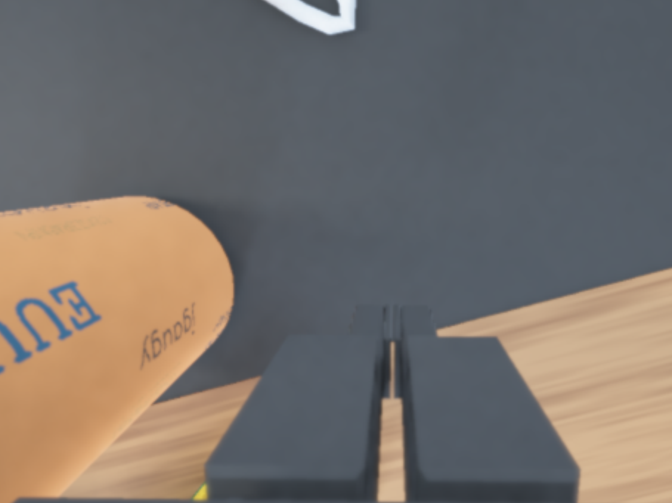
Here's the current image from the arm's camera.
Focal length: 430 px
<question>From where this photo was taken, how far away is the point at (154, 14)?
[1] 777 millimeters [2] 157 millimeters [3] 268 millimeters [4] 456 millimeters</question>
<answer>[2]</answer>
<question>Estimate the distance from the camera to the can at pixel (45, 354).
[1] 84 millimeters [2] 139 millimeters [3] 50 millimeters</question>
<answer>[1]</answer>
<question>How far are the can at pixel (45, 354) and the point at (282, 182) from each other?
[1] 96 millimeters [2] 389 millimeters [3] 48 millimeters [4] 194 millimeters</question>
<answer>[1]</answer>
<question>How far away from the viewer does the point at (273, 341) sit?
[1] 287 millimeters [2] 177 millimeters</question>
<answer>[2]</answer>
